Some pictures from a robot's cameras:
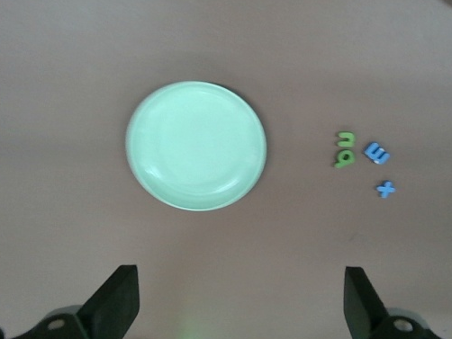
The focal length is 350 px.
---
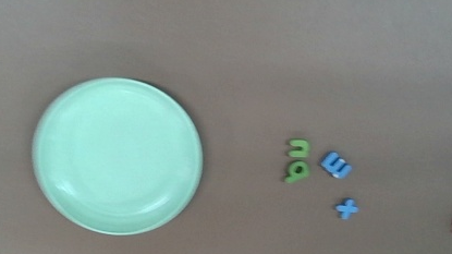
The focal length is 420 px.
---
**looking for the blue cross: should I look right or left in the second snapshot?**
right

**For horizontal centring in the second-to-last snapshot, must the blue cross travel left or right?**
left

